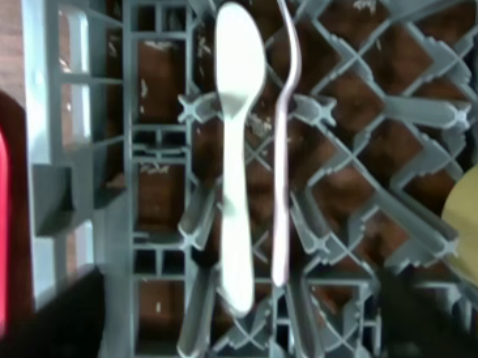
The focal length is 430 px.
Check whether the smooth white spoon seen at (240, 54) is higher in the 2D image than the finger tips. Yes.
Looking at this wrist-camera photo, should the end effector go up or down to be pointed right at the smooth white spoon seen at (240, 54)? I'd say up.
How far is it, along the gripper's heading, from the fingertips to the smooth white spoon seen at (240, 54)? It's 122 mm.
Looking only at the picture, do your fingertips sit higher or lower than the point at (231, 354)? The fingertips are higher in the picture.
